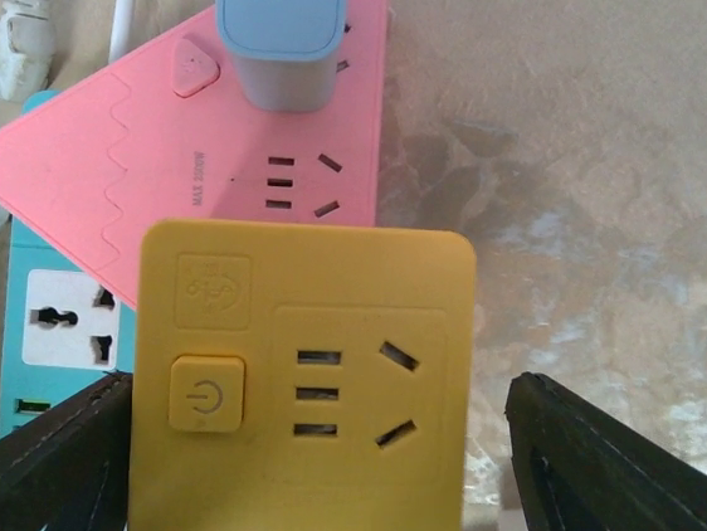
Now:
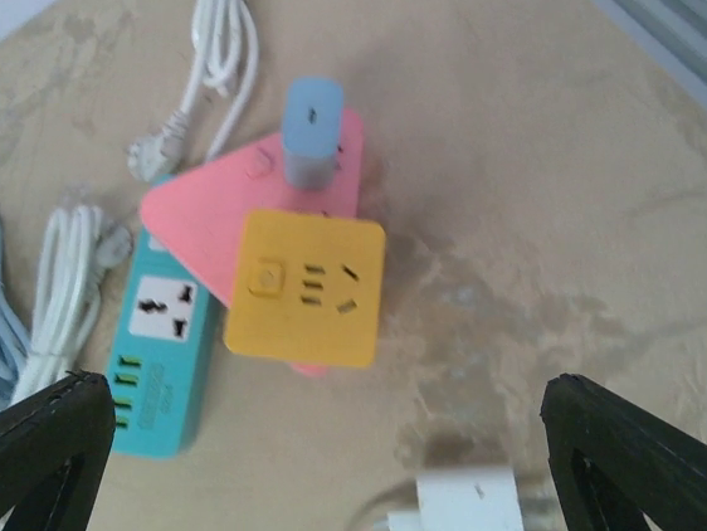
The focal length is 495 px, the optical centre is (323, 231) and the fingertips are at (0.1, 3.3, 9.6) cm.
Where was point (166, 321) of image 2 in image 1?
[79, 340]
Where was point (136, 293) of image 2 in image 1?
[24, 296]
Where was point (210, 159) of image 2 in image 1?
[110, 56]
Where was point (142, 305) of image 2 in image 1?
[37, 314]
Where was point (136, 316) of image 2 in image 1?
[29, 334]
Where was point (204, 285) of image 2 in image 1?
[120, 299]
